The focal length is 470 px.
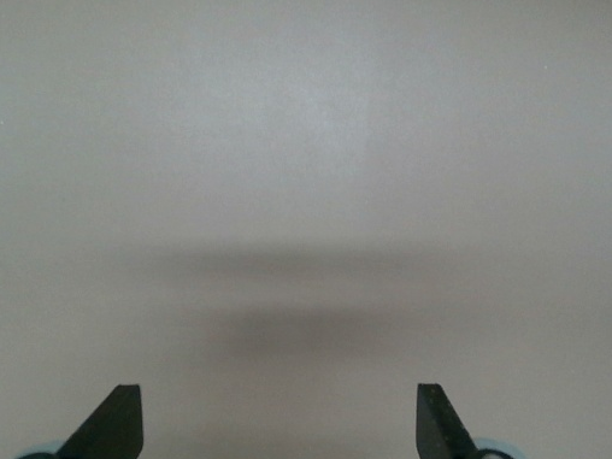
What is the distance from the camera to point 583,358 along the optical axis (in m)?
0.514

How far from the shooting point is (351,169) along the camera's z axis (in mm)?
480

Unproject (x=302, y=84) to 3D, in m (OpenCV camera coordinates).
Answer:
(-0.003, -0.146, 0.466)

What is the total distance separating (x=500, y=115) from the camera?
1.549ft

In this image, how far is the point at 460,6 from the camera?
455 millimetres

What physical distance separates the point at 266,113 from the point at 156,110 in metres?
0.112

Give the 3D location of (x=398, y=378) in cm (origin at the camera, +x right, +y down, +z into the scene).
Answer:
(10.1, 16.4, 51.6)

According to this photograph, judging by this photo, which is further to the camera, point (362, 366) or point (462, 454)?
point (362, 366)

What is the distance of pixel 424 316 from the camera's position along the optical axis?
1.656ft

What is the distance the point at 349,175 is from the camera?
48.1cm

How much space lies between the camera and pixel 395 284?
499 mm

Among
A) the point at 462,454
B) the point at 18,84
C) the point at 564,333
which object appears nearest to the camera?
the point at 462,454

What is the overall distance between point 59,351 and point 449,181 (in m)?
0.455

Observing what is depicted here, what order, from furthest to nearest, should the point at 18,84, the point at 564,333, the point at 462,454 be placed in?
1. the point at 564,333
2. the point at 18,84
3. the point at 462,454

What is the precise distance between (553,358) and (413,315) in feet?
0.542

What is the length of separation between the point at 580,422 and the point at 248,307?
39.4 cm

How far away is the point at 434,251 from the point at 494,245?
65 millimetres

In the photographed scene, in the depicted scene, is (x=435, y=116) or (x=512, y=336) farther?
(x=512, y=336)

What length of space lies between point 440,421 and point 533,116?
1.422 feet

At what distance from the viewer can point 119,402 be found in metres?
0.138

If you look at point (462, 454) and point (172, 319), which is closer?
point (462, 454)

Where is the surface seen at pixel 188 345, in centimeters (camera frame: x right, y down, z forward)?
(-12.7, 12.5, 50.8)

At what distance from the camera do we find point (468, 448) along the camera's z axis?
11.5cm
